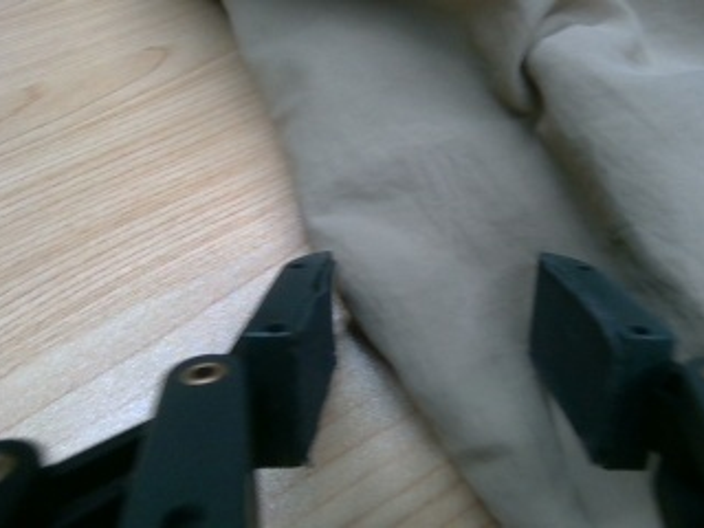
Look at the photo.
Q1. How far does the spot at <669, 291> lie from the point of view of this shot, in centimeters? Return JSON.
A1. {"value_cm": 9.0}

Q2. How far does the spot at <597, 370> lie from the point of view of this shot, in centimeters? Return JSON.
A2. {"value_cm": 7.0}

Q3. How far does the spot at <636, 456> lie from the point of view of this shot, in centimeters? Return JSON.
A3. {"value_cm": 6.9}

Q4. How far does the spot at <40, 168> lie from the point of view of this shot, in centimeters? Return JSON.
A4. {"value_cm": 14.4}

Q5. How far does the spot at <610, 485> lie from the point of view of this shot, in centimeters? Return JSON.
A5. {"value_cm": 7.6}

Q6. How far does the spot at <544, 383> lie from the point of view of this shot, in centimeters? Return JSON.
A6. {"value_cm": 8.7}

